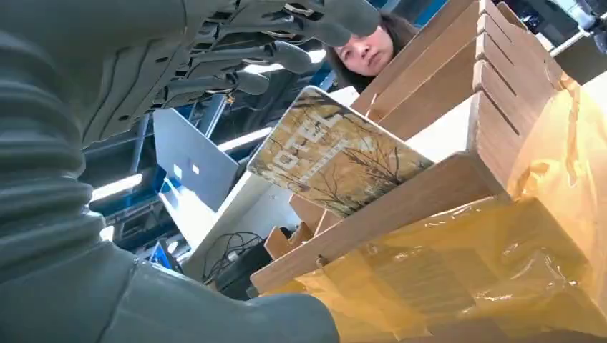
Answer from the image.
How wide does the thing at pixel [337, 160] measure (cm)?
4.5
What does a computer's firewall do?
Blocks unwanted network traffic
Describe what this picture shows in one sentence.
A grey robot hand is near a slotted wooden rack with yellowish tape on it and a flat panel printed with bare trees, while a person looks on and an open laptop sits in the background.
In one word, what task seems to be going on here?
Organizing
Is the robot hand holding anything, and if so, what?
No, it looks empty
